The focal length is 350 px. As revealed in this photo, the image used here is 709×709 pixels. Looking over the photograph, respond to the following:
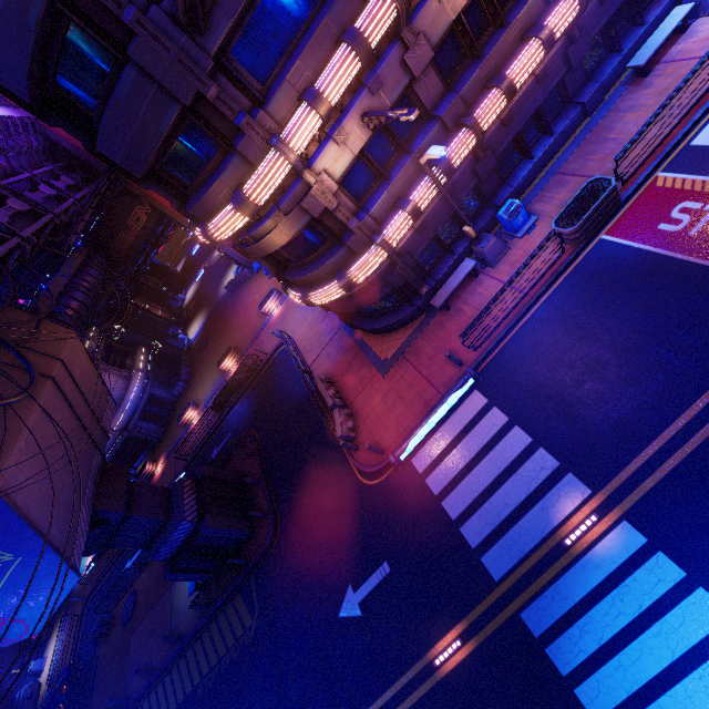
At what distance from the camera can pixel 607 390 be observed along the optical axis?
10430 millimetres

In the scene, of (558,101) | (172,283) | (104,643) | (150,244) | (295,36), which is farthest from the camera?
(172,283)

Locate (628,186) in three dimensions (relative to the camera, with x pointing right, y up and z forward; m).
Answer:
(9.60, 5.88, 12.41)

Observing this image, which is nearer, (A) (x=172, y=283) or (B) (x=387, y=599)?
(B) (x=387, y=599)

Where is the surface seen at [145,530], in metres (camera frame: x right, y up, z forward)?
(-9.88, -8.30, 16.77)

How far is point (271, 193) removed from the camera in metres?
11.5

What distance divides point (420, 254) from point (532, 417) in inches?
330

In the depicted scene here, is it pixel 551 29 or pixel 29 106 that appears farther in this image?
pixel 551 29

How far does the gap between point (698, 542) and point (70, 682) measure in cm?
3648

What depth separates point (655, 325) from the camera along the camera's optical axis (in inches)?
405

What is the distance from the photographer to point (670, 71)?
13164 mm

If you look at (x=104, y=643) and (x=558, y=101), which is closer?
(x=558, y=101)

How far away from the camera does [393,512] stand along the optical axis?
13656mm

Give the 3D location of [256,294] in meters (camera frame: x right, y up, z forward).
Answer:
(-9.20, 5.66, 33.25)

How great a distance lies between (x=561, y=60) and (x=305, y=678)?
25.1 meters

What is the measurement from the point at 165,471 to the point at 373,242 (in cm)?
2806

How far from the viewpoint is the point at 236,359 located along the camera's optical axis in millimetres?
29969

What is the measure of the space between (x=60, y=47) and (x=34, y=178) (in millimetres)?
16426

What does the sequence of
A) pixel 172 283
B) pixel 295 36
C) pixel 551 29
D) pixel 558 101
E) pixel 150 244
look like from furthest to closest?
pixel 172 283 → pixel 150 244 → pixel 558 101 → pixel 551 29 → pixel 295 36

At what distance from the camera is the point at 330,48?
1034cm

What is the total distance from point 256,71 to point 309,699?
2103 cm

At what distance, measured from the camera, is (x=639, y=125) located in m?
13.1

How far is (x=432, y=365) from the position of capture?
15.1 meters
